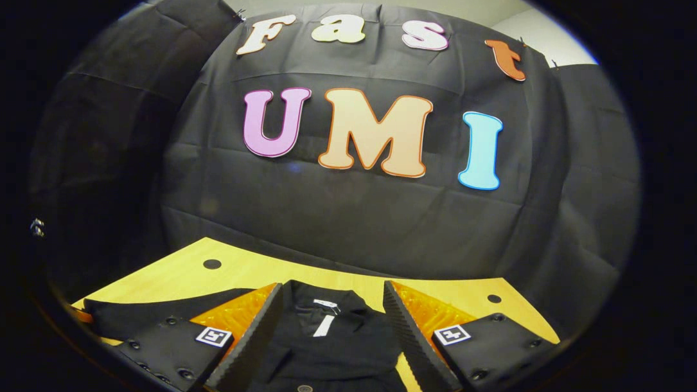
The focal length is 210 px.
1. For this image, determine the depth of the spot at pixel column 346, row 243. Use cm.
73.3
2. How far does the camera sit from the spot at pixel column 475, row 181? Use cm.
64.2
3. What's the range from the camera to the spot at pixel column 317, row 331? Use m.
0.329
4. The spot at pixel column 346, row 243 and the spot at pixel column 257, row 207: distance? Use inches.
14.8
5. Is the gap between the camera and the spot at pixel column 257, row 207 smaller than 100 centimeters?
yes
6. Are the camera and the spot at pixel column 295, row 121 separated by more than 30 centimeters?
yes
